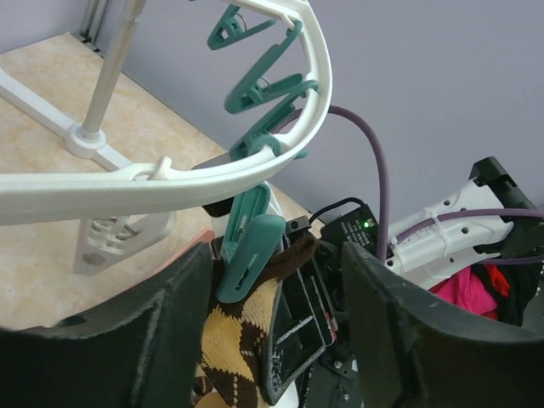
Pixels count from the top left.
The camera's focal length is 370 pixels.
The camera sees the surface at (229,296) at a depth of 195 mm.
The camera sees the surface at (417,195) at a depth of 854 mm.
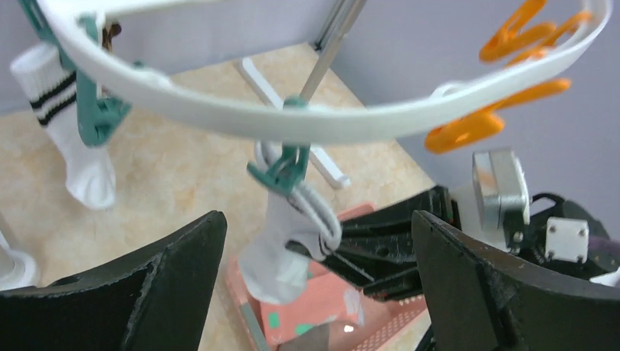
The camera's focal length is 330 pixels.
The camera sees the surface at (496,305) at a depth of 75 mm.
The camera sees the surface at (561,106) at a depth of 653 mm.
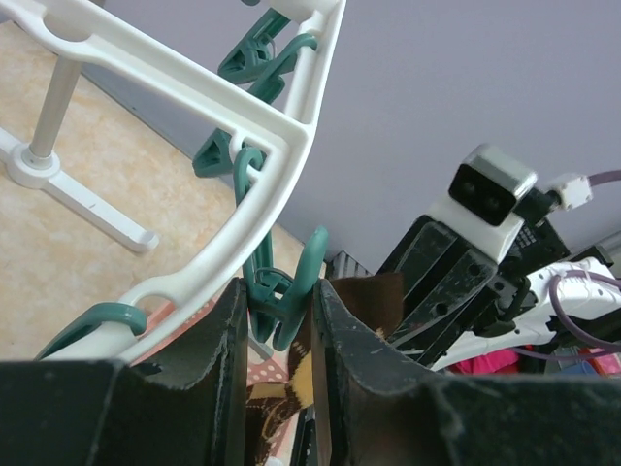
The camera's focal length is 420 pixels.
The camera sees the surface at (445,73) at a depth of 668 mm.
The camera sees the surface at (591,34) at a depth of 605 mm.
